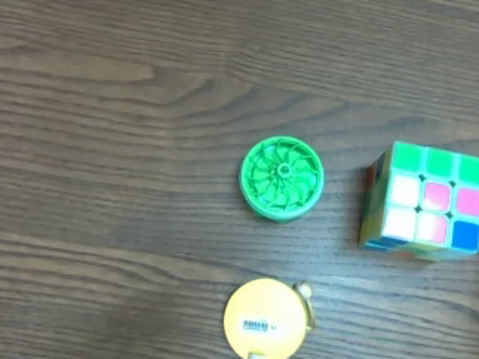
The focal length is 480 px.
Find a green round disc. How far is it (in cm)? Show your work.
Pixel: (282, 168)
Edge pixels: (252, 148), (310, 207)
Size in pixels = √((310 − 252)² + (207 − 148)²) = 83 px
Physical size ≈ 5.1 cm
Depth = focal length × physical size ÷ size in pixels = 480 × 5.1 ÷ 83 = 29.5 cm
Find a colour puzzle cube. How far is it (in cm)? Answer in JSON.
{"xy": [423, 181], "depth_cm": 27.0}
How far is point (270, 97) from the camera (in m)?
0.325
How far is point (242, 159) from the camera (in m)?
0.316
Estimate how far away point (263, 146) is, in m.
0.294
